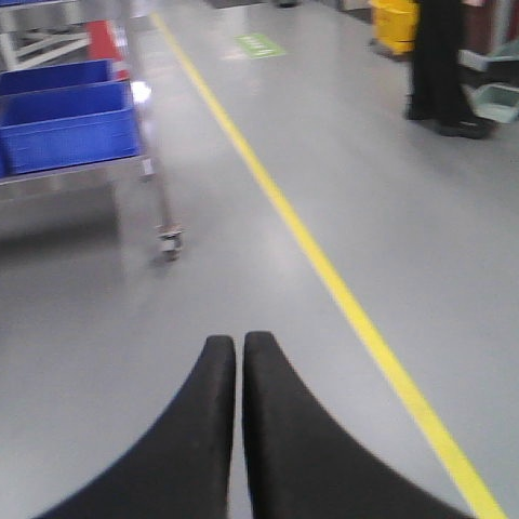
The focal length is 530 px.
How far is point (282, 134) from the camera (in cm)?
285.8
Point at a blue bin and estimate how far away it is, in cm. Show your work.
Pixel: (81, 124)
Endpoints: (1, 137), (135, 116)
Span in the image = √((135 - 1)² + (137 - 116)²) = 136 px
True span ≈ 41.6 cm
Distance = focal length · true span / span in the image = 530 · 41.6 / 136 = 162.1 cm
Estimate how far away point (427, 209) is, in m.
2.10
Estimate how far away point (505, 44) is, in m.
2.87
